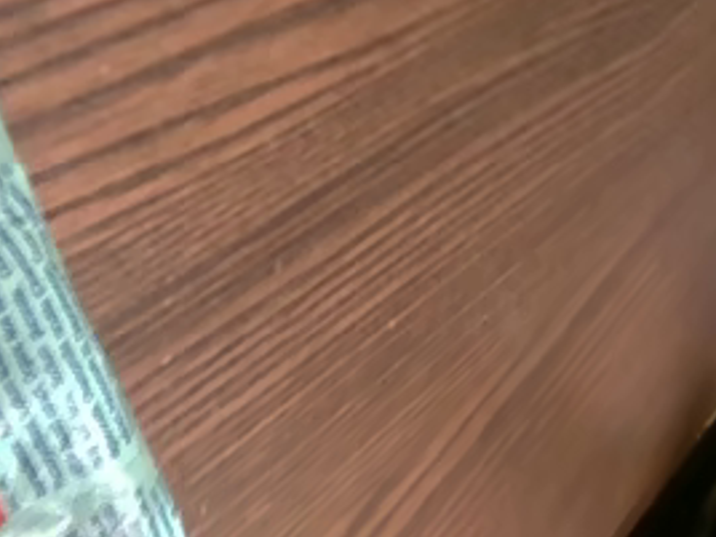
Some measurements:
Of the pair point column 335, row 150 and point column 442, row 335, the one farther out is point column 442, row 335.
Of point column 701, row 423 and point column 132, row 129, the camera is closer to point column 132, row 129.
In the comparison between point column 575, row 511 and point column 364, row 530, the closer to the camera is point column 364, row 530.
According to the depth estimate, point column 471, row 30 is 0.186 m from the camera.
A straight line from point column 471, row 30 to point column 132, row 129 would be 0.087 m long.
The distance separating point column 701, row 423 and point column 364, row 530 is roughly 0.316 m.
